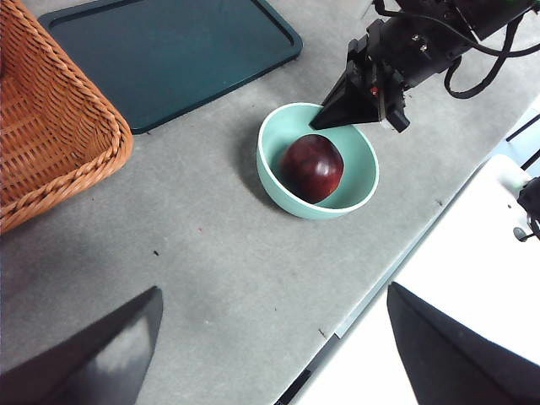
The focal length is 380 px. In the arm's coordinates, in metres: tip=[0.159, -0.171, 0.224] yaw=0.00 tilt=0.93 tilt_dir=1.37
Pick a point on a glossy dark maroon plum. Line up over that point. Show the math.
Glossy dark maroon plum: at (312, 162)
Going straight down, the gripper lands at: (208, 378)
Error right in the picture ≈ 0.071 m
Error up in the picture ≈ 0.172 m
Picture right, in the arm's axes = (cos(yaw), sin(yaw)) = (cos(0.00), sin(0.00)) = (1.000, 0.000)
Picture up, in the arm's axes = (-sin(yaw), cos(yaw)) = (0.000, 1.000)
Move = error right × picture right + error up × picture up = 0.071 × (1.000, 0.000) + 0.172 × (0.000, 1.000) = (0.071, 0.172) m
New position = tip + move = (0.159, -0.171) + (0.071, 0.172) = (0.230, 0.001) m
Length of the move = √(0.071² + 0.172²) = 0.186 m
Lined up already (within 0.02 m)? 0.186 ≥ 0.02, so no
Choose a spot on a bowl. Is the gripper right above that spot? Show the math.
Bowl: at (285, 124)
Going straight down, the gripper lands at: (208, 378)
Error right in the picture ≈ 0.053 m
Error up in the picture ≈ 0.233 m
Picture right, in the arm's axes = (cos(yaw), sin(yaw)) = (cos(0.00), sin(0.00)) = (1.000, 0.000)
Picture up, in the arm's axes = (-sin(yaw), cos(yaw)) = (0.000, 1.000)
Move = error right × picture right + error up × picture up = 0.053 × (1.000, 0.000) + 0.233 × (0.000, 1.000) = (0.053, 0.233) m
New position = tip + move = (0.159, -0.171) + (0.053, 0.233) = (0.212, 0.062) m
Length of the move = √(0.053² + 0.233²) = 0.239 m
Lined up (within 0.02 m)? 0.239 ≥ 0.02, so no
